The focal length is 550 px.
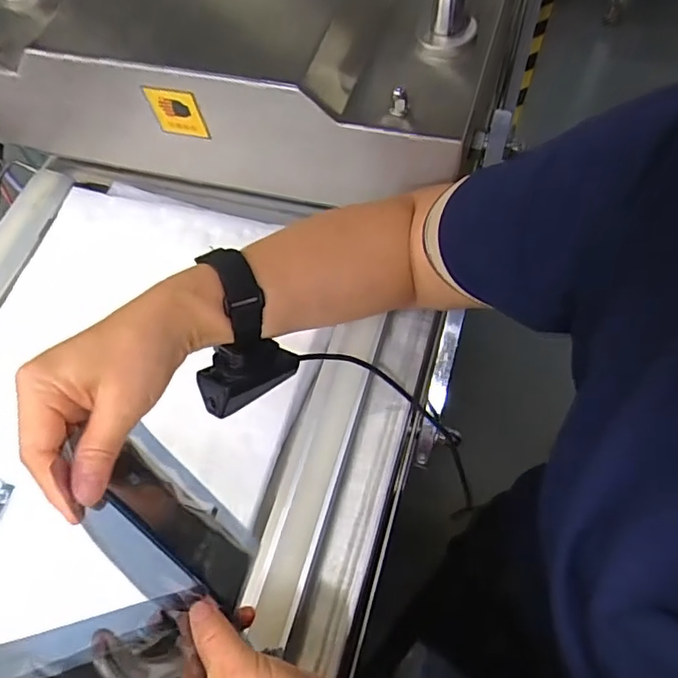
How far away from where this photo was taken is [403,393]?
1.551 feet

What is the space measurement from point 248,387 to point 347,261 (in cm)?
10.9

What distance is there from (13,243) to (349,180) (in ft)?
1.15

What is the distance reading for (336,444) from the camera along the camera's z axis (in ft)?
1.47

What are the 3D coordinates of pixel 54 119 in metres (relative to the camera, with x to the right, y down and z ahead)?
(-0.275, -0.212, 0.530)

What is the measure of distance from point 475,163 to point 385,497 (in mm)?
296

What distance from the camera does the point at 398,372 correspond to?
0.49 m

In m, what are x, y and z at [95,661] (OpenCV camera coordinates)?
(-0.118, 0.156, 0.267)

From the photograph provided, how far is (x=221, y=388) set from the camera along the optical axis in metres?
0.36

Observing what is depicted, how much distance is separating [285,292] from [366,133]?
0.15m

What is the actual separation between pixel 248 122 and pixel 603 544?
1.272 feet

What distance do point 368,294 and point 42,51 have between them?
1.118 ft

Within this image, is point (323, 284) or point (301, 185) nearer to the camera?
point (323, 284)

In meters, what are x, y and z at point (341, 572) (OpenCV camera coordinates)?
(0.002, 0.181, 0.427)

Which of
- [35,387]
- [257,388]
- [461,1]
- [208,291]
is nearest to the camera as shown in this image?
[35,387]

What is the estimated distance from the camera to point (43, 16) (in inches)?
21.44

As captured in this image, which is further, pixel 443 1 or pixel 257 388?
pixel 443 1

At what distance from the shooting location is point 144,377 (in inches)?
11.98

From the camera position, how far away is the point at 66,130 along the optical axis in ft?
1.77

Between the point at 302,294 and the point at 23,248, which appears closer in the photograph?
the point at 302,294

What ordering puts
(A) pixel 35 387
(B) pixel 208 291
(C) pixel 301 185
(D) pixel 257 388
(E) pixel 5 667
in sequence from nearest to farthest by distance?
(E) pixel 5 667
(A) pixel 35 387
(B) pixel 208 291
(D) pixel 257 388
(C) pixel 301 185

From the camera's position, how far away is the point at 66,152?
1.876 feet

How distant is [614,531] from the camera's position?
0.27 metres
